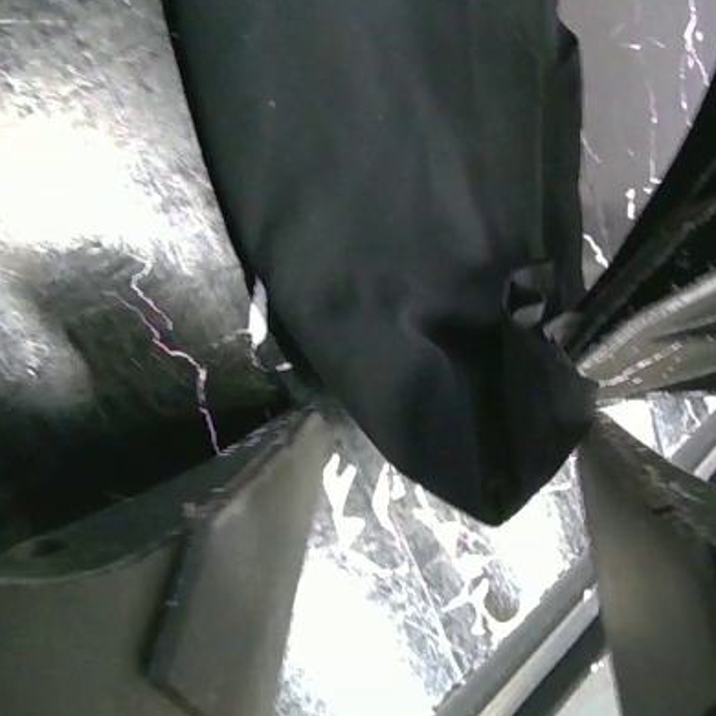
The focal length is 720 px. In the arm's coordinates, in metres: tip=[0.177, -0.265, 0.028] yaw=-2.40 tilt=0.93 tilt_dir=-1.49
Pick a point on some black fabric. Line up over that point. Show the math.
Black fabric: at (384, 79)
Where the gripper would land: (442, 427)
Gap right in the picture ≈ -0.002 m
Gap up in the picture ≈ 0.071 m
Picture right, in the arm's axes = (cos(yaw), sin(yaw)) = (cos(-2.40), sin(-2.40)) = (-0.737, -0.675)
Picture up, in the arm's axes = (-sin(yaw), cos(yaw)) = (0.675, -0.737)
Move = gap right × picture right + gap up × picture up = -0.002 × (-0.737, -0.675) + 0.071 × (0.675, -0.737) = (0.049, -0.051) m
Target = tip + move = (0.177, -0.265) + (0.049, -0.051) = (0.226, -0.316) m
Length of the move = √(0.049² + (-0.051)²) = 0.071 m
Lined up already (within 0.02 m)? 0.071 ≥ 0.02, so no
